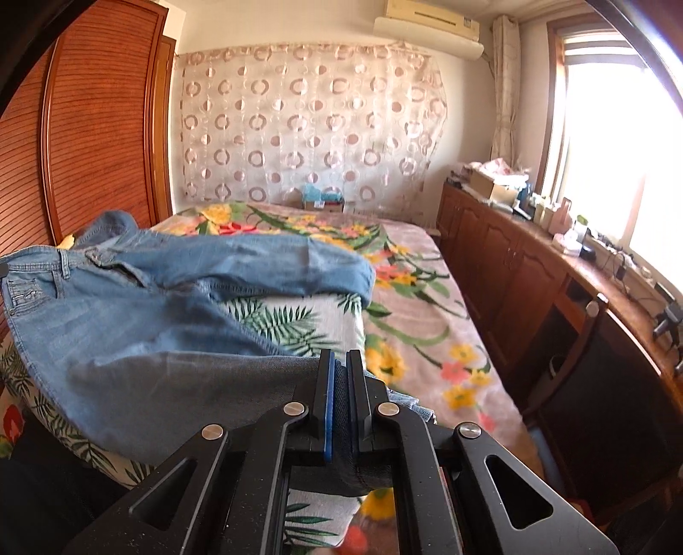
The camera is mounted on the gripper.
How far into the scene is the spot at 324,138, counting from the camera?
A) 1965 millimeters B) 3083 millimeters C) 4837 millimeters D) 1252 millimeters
A) 1965 millimeters
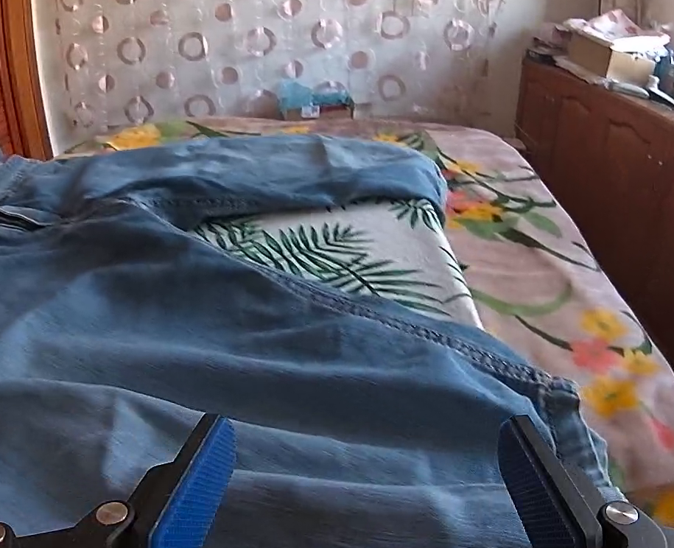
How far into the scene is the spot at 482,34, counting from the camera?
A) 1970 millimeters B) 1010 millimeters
A) 1970 millimeters
